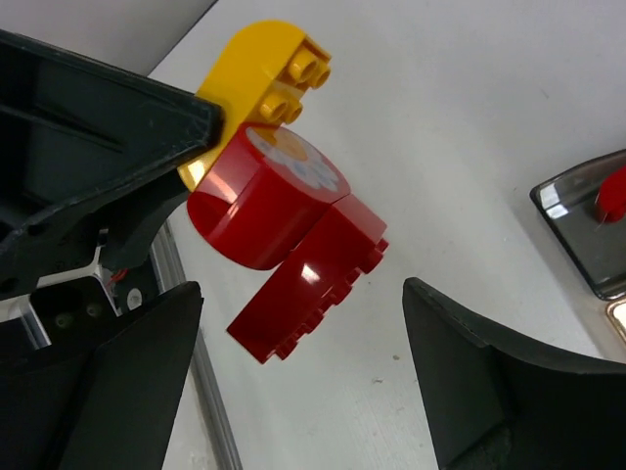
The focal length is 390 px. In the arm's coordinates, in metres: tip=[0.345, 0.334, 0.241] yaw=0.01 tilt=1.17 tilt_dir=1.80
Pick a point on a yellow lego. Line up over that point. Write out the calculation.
Yellow lego: pixel (268, 66)
Spot straight below the gripper: (301, 287)
Gap right in the image ~ 0.016 m, ignoring height (the point only appears left of the landing spot because of the viewpoint)
Gap up in the image ~ 0.062 m
Image right, in the arm's axes = (cos(yaw), sin(yaw)) = (cos(0.01), sin(0.01)) = (1.000, 0.010)
Image up, in the arm's axes = (-sin(yaw), cos(yaw)) = (-0.010, 1.000)
Move = gap right * image right + gap up * image up = 0.016 * (1.000, 0.010) + 0.062 * (-0.010, 1.000) = (0.015, 0.062) m
Target = tip + move = (0.345, 0.334) + (0.015, 0.062) = (0.360, 0.396) m
Length of the move = sqrt(0.015**2 + 0.062**2) = 0.064 m
Lined up already (within 0.02 m)? 0.064 >= 0.02, so no
